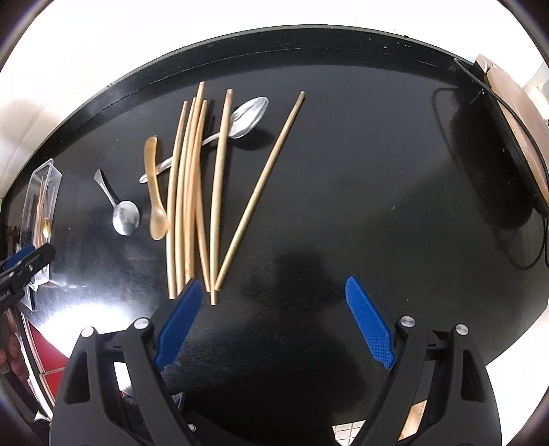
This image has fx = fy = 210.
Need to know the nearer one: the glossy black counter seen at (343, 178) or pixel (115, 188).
The glossy black counter seen at (343, 178).

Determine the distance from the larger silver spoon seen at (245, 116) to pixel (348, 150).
114 mm.

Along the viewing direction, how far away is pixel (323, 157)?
193 mm.

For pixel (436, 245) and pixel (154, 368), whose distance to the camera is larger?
Pixel (436, 245).

